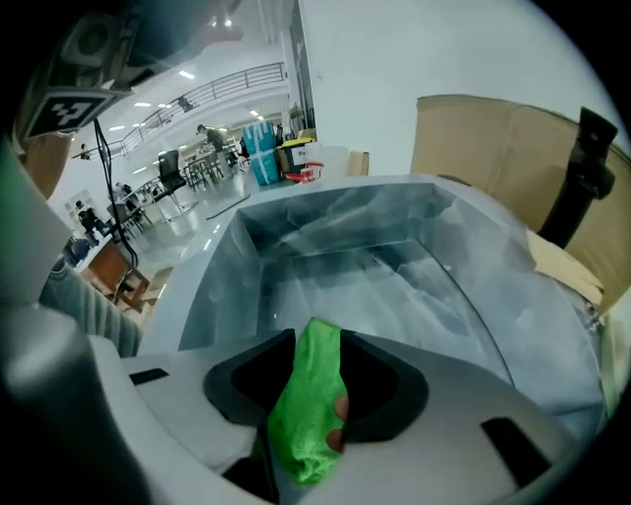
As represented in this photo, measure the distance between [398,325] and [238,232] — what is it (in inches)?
10.23

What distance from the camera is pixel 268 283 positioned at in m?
0.250

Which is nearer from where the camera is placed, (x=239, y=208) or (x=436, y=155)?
(x=239, y=208)

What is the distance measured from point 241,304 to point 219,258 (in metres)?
0.064

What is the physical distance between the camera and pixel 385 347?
7.3cm

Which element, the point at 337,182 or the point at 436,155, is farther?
the point at 436,155

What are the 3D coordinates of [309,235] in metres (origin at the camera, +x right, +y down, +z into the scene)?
(-0.012, -0.035, 0.257)

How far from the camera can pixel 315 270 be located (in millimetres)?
263

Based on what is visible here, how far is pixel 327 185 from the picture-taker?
21.9 cm

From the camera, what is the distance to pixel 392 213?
24.9 cm

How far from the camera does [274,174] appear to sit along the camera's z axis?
1.965 meters

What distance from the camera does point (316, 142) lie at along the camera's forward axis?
4.861 feet

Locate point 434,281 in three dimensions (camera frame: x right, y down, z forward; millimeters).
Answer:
(210, 46, 220)

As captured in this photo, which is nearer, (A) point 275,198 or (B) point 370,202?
(A) point 275,198

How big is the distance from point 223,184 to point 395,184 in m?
3.488

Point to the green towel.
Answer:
[310,395]

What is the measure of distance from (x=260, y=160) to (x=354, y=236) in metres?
2.116

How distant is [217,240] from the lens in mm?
146
